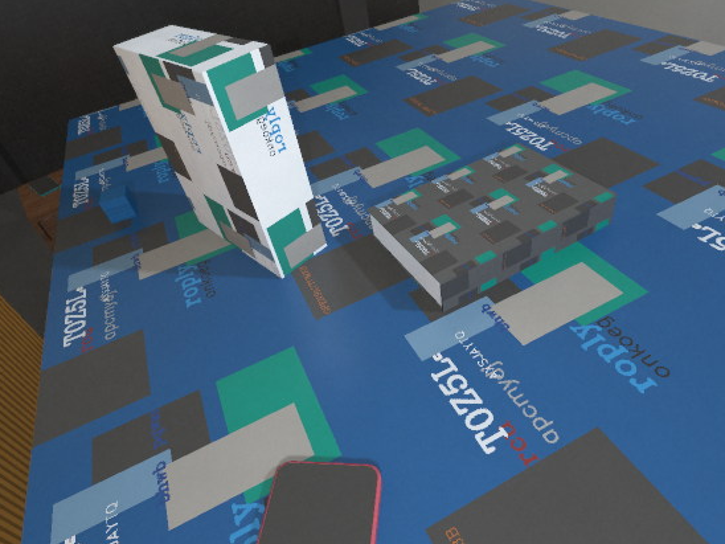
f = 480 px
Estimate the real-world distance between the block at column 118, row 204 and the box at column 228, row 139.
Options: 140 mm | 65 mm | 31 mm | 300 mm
300 mm
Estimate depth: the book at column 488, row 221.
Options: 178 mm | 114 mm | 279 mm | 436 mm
436 mm
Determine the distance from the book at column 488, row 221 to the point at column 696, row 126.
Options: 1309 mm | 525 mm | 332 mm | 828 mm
332 mm
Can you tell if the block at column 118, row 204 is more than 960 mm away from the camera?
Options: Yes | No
No
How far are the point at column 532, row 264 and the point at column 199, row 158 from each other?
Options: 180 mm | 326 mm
326 mm
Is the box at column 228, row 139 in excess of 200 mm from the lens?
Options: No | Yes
Yes
